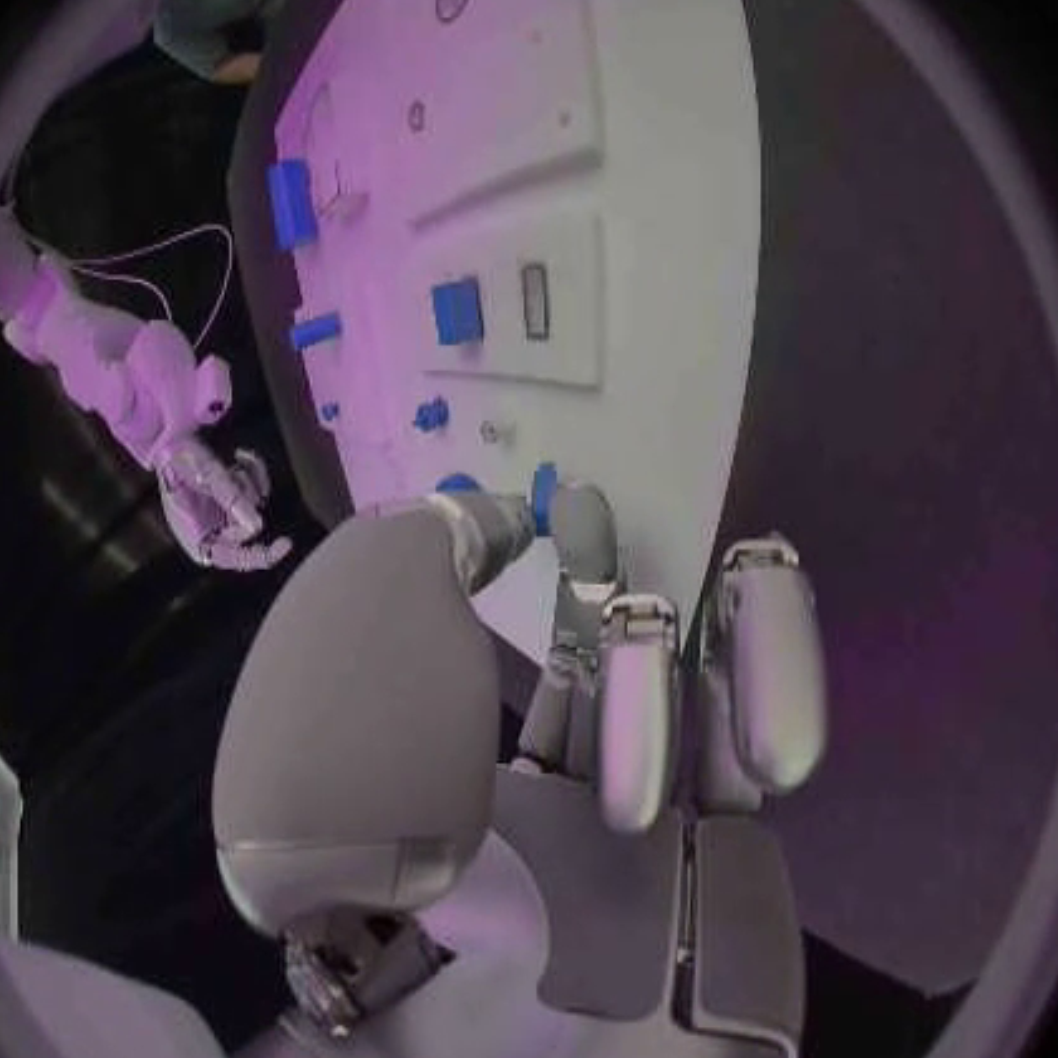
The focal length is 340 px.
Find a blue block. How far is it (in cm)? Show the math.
Pixel: (457, 306)
Edges: (453, 282), (462, 342)
Apparent size = sqrt((462 - 453)**2 + (342 - 282)**2) = 61 px
Physical size ~ 2.2 cm
Distance = focal length * physical size / apparent size = 340 * 2.2 / 61 = 12.3 cm
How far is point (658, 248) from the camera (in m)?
0.084
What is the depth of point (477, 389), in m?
0.171
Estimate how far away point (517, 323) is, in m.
0.127
